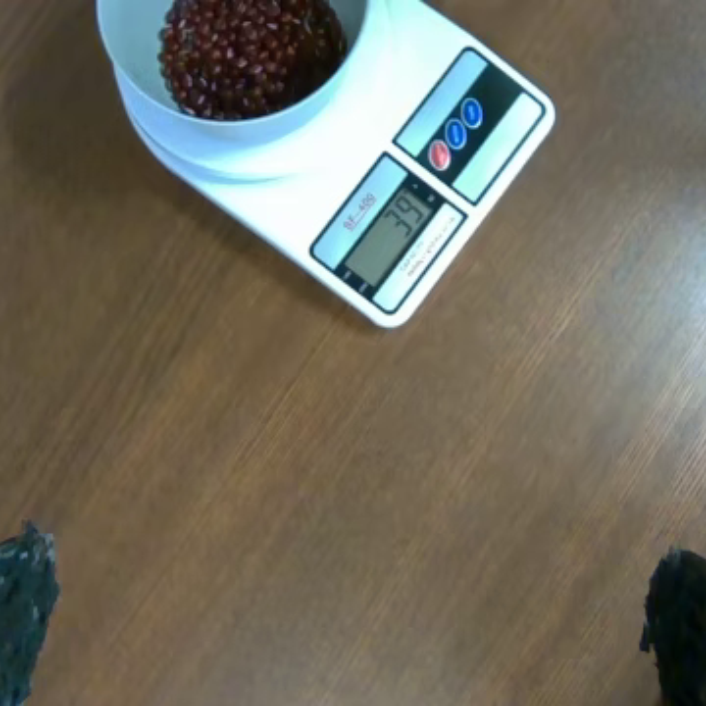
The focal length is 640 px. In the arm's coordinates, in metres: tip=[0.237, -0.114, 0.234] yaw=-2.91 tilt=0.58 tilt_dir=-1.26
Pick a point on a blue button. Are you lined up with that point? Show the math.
Blue button: pixel (471, 110)
Where the gripper would land: (382, 473)
Error right in the image ≈ 0.046 m
Error up in the image ≈ 0.192 m
Image right, in the arm's axes = (cos(yaw), sin(yaw)) = (cos(-2.91), sin(-2.91)) = (-0.973, -0.230)
Image up, in the arm's axes = (-sin(yaw), cos(yaw)) = (0.230, -0.973)
Move = error right * image right + error up * image up = 0.046 * (-0.973, -0.230) + 0.192 * (0.230, -0.973) = (-0.001, -0.197) m
Target = tip + move = (0.237, -0.114) + (-0.001, -0.197) = (0.236, -0.311) m
Length of the move = sqrt((-0.001)^2 + (-0.197)^2) = 0.197 m
Lined up (within 0.02 m)? 0.197 >= 0.02, so no
